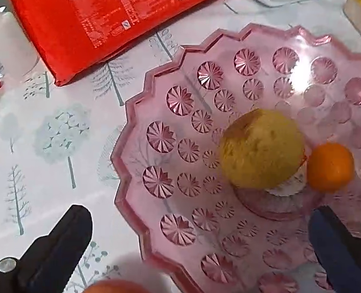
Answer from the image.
In terms of distance from the camera, does the small orange seen at 330,167 exceed point 82,49?
(a) Yes (b) No
(b)
From the camera, how far is point 168,53?
(a) 7.6 in (b) 14.2 in (c) 26.8 in
(b)
Using depth, how far is the yellow speckled pear seen at 261,150 from the small orange seen at 330,167?
(a) 2.6 in (b) 5.5 in
(a)
